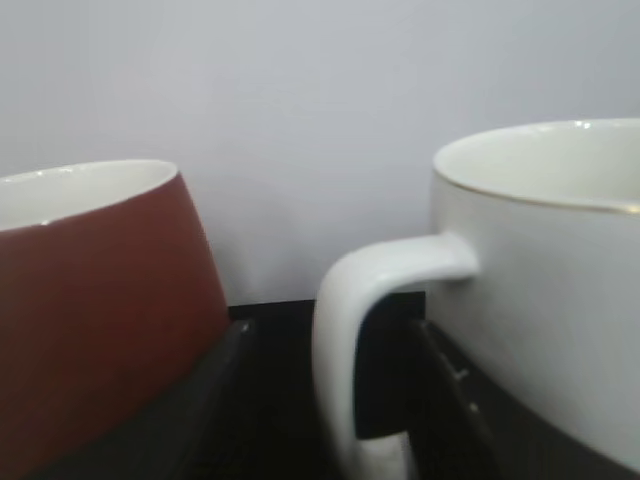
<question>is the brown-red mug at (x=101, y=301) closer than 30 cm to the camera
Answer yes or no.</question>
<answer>Yes</answer>
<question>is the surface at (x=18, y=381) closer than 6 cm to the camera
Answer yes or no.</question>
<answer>No</answer>
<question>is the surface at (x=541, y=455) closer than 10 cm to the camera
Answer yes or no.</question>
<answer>Yes</answer>
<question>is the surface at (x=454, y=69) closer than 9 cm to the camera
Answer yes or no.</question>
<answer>No</answer>
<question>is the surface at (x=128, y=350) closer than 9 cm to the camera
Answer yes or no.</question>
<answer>No</answer>
